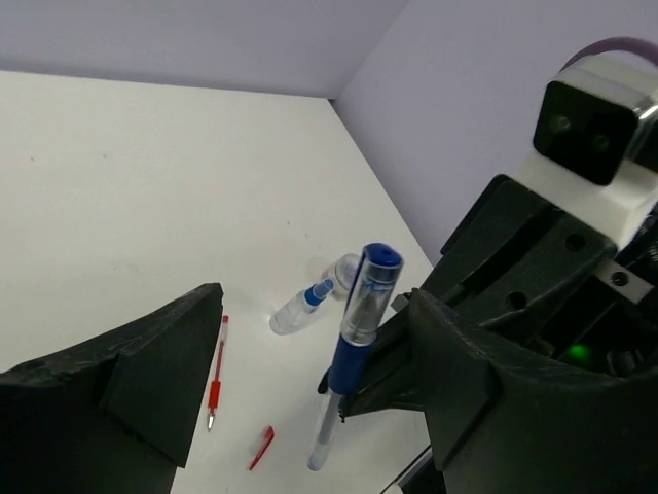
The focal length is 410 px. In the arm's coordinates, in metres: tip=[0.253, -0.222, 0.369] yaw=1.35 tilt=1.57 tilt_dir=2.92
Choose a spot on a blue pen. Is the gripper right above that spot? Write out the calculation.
Blue pen: at (355, 345)
Where the gripper would land: (119, 466)
Gap right in the image ≈ 0.007 m
Gap up in the image ≈ -0.024 m (measured in the arm's xy plane; from this camera angle, the point appears above the landing spot)
Image right, in the arm's axes = (cos(yaw), sin(yaw)) = (cos(1.35), sin(1.35)) = (0.219, 0.976)
Image up, in the arm's axes = (-sin(yaw), cos(yaw)) = (-0.976, 0.219)
Move = gap right · image right + gap up · image up = 0.007 · (0.219, 0.976) + (-0.024) · (-0.976, 0.219) = (0.025, 0.002) m
Target = tip + move = (0.253, -0.222) + (0.025, 0.002) = (0.278, -0.220) m
Distance to move = √(0.025² + 0.002²) = 0.025 m
Lined up (within 0.02 m)? 0.025 ≥ 0.02, so no
